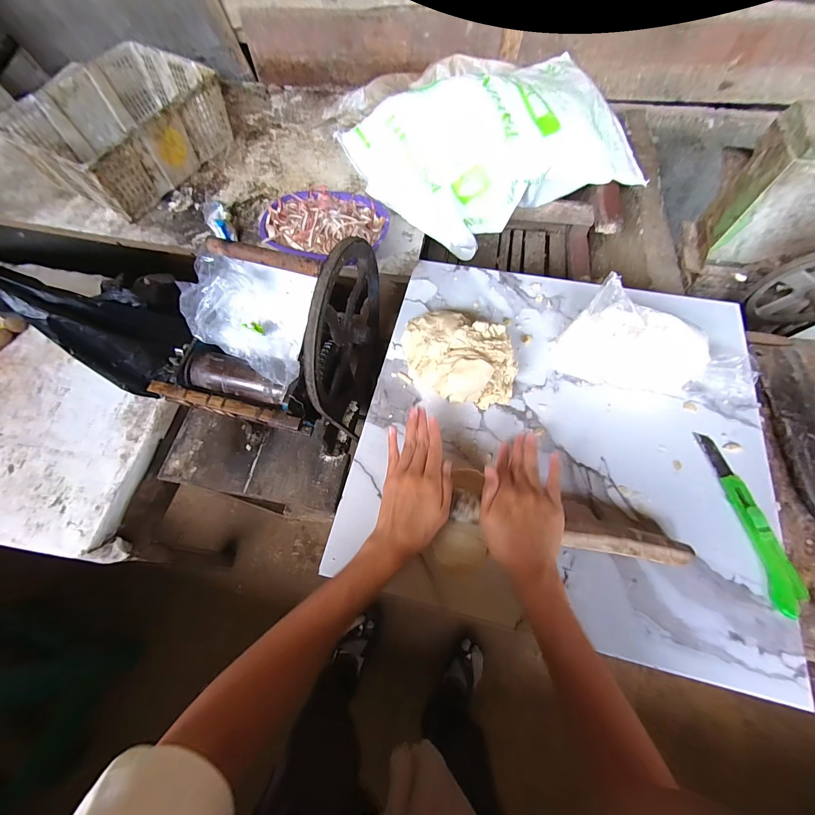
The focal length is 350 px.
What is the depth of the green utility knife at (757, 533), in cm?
40.0
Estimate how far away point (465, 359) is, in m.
0.443
